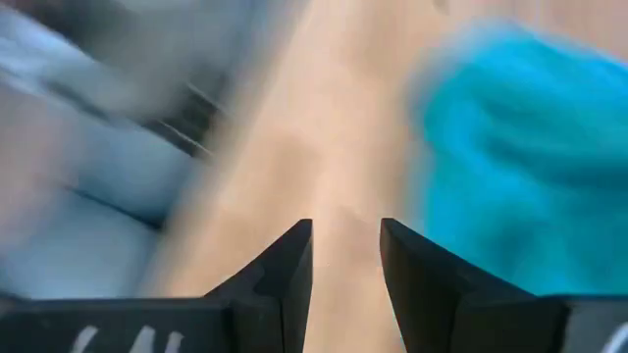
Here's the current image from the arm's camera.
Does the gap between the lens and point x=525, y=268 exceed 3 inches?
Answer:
Yes.
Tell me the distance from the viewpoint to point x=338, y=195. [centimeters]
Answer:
22.6 centimeters.
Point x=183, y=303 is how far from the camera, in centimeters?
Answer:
3.5 centimeters.
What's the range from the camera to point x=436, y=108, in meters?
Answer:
0.228 meters.
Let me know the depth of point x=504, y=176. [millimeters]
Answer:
188 millimeters.
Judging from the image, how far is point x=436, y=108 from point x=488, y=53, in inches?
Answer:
2.3 inches.
